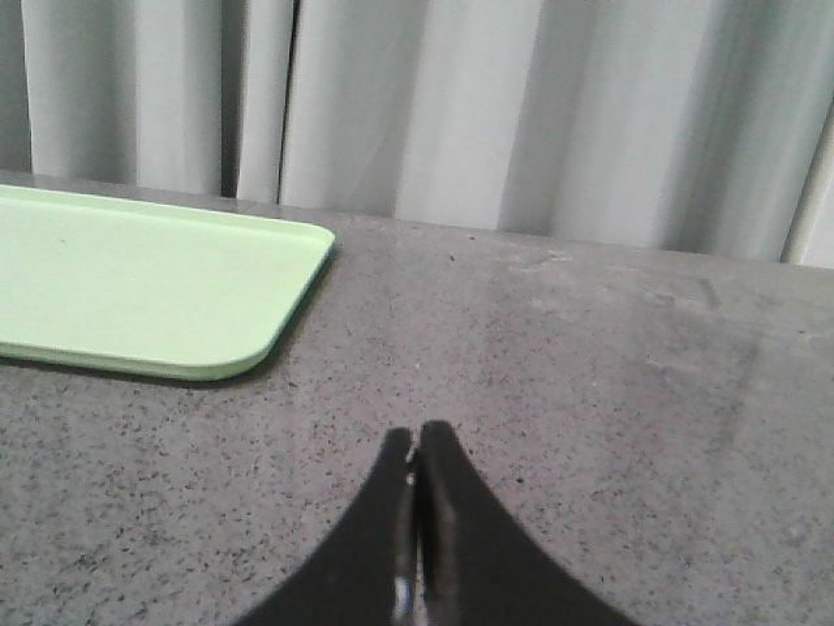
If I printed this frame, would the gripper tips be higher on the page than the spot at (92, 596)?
Yes.

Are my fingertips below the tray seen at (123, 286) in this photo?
Yes.

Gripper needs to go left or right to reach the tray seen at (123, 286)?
Should be left.

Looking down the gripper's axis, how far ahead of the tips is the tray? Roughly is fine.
Around 295 millimeters forward.

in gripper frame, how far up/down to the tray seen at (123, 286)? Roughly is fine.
The gripper should go 69 millimeters down.

